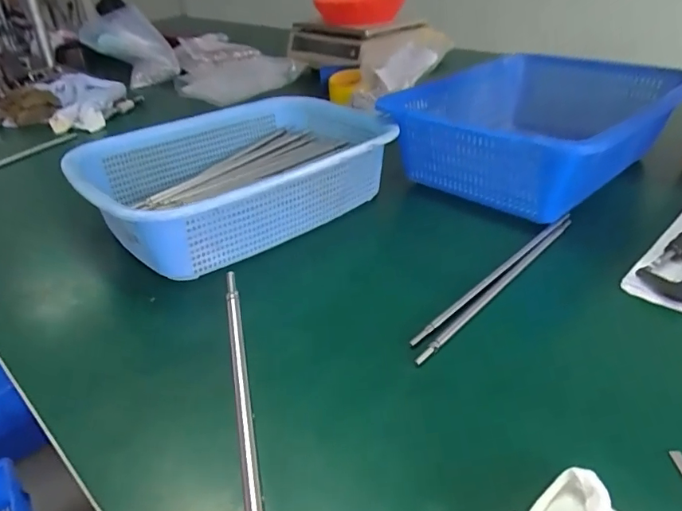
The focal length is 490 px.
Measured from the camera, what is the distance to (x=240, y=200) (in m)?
0.441

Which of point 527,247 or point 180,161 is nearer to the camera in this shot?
point 527,247

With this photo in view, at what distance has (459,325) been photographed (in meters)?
0.405

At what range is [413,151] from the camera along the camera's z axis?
598 mm

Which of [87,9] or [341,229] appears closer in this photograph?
[341,229]

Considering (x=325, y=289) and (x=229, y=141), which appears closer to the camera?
(x=325, y=289)

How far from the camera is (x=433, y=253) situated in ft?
1.772

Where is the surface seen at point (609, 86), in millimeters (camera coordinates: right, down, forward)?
(351, -221, 643)

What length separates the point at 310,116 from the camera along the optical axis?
638 mm

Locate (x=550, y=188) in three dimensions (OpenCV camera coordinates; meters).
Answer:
(0.213, -0.069, 0.502)

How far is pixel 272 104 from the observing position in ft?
2.155

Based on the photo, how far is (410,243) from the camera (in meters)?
0.566

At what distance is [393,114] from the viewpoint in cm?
55.6

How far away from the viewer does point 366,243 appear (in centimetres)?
56.8

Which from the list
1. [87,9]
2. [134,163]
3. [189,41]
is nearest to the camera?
[134,163]

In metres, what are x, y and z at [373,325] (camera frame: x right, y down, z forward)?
(0.028, 0.061, 0.428)

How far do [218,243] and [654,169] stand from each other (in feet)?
1.825

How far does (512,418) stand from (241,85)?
779mm

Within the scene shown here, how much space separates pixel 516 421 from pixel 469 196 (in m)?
0.297

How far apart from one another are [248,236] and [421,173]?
256 millimetres

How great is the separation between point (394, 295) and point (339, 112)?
272 millimetres

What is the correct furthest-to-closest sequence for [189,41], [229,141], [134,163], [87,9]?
[87,9]
[189,41]
[229,141]
[134,163]

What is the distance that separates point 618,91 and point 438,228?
31.5 cm
